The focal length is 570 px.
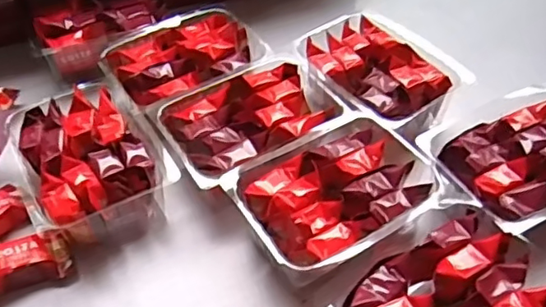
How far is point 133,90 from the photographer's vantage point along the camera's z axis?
1.357 ft

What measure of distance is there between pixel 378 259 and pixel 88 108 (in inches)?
8.77

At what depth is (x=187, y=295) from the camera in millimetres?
357

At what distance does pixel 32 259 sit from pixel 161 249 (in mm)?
79

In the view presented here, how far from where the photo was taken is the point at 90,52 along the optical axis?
462 millimetres

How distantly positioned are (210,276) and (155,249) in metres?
0.044

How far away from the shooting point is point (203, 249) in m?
0.381

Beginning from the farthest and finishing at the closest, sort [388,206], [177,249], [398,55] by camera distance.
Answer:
1. [398,55]
2. [177,249]
3. [388,206]

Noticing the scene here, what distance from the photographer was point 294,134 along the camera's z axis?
383 millimetres

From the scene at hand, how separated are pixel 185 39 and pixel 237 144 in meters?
0.115

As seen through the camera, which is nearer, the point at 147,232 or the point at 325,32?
the point at 147,232

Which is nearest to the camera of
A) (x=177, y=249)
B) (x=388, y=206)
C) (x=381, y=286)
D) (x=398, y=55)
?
(x=381, y=286)

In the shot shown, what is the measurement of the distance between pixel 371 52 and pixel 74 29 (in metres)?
0.236

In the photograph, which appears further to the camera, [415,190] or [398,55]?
[398,55]

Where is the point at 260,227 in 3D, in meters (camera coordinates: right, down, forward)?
(-0.007, 0.043, 0.330)

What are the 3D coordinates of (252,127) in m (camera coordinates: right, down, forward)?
(-0.014, -0.017, 0.386)

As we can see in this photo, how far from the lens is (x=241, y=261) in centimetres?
37.2

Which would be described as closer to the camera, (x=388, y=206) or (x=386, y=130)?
(x=388, y=206)

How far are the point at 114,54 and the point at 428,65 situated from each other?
23.8 centimetres

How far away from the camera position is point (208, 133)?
0.381m

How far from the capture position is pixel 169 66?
16.68 inches

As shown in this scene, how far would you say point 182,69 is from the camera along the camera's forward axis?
421 millimetres

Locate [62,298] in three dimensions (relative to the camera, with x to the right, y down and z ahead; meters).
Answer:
(-0.129, 0.089, 0.353)
